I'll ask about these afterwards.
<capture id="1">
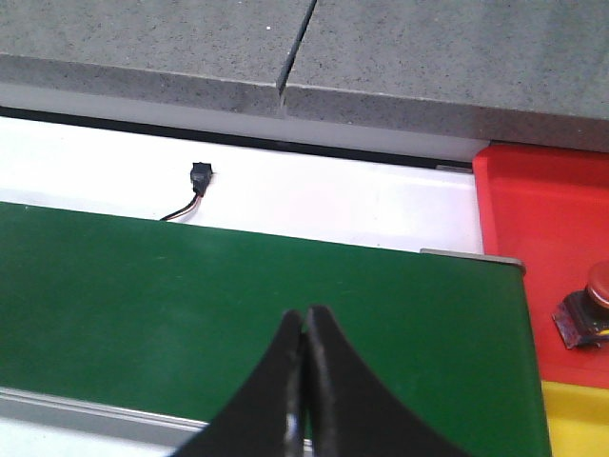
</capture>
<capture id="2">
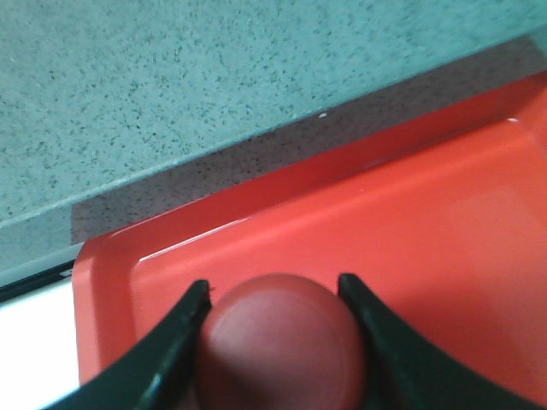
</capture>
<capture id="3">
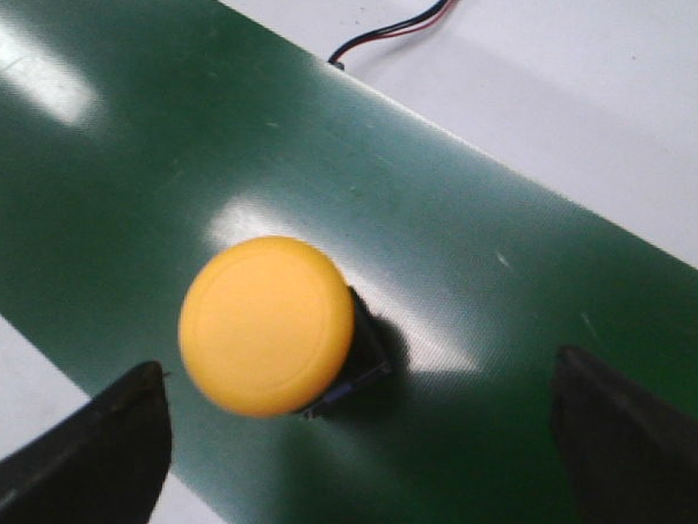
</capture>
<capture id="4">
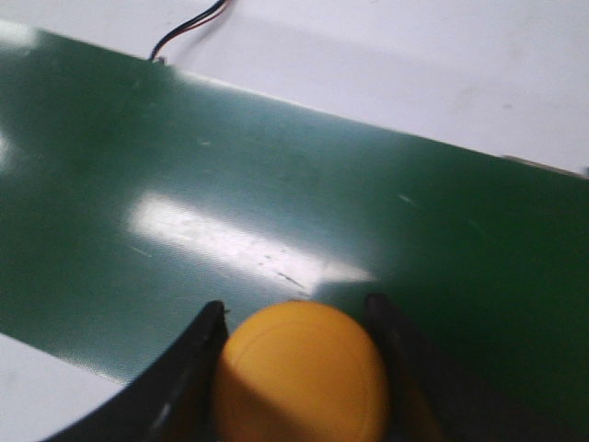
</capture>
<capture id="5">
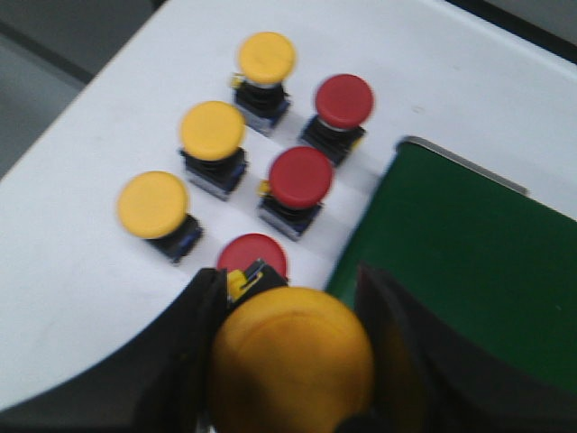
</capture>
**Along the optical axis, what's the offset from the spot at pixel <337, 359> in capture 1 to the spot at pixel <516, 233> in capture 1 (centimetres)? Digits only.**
37.8

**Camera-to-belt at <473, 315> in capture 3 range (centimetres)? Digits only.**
18.7

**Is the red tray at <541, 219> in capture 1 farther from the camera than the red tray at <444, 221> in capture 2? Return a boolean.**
True

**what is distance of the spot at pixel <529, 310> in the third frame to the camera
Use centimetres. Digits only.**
18.5

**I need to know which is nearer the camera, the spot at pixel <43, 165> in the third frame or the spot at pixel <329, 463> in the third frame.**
spot at pixel <329, 463> in the third frame

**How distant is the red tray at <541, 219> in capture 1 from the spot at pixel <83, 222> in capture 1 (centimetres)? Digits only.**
43.0

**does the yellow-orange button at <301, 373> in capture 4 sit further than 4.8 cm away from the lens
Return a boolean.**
True

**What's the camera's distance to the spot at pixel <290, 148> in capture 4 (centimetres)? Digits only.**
21.3

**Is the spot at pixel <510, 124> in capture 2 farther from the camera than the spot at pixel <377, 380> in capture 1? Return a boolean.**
True

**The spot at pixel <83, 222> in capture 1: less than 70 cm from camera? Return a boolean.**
True

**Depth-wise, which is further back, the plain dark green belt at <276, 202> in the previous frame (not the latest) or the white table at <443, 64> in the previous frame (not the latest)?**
white table

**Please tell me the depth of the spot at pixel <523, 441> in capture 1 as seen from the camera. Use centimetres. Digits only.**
27.8

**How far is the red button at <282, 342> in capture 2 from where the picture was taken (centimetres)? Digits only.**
8.2

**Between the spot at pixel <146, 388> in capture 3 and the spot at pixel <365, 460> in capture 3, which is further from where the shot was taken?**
spot at pixel <365, 460> in capture 3

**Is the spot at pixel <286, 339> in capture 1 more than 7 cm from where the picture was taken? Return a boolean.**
True

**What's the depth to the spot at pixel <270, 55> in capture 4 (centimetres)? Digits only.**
30.0

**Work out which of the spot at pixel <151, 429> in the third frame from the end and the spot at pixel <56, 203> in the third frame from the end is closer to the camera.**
spot at pixel <151, 429> in the third frame from the end

